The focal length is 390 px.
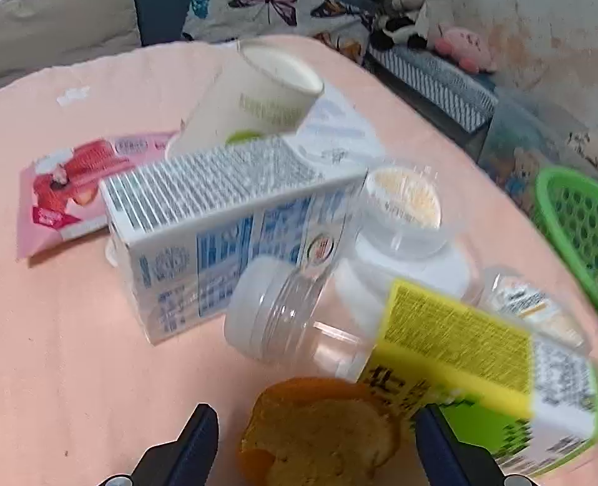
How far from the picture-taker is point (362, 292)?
0.20m

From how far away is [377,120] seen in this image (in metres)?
0.36

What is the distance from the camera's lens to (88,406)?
13.1 centimetres

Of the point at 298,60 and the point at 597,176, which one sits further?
the point at 597,176

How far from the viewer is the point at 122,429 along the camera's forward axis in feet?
0.42

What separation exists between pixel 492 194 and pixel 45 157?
32.9cm

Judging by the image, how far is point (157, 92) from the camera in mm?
347

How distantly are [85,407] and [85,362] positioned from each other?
0.85 inches

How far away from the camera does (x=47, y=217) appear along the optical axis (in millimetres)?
178

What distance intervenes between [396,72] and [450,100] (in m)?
0.25

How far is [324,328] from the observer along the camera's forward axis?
17.7 cm

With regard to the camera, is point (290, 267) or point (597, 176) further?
point (597, 176)

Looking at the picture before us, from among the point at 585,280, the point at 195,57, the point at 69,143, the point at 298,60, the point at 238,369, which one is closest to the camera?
the point at 238,369

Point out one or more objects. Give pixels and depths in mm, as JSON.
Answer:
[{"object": "yellow-label bottle", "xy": [478, 370], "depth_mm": 111}, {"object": "orange peel", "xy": [319, 441], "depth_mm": 111}]

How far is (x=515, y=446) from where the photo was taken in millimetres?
114

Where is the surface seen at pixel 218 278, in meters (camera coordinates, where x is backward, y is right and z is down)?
(-0.154, -0.033, 0.014)

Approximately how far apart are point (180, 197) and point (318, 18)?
3.846ft

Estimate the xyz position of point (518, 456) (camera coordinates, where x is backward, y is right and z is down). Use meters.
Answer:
(-0.117, 0.088, 0.081)
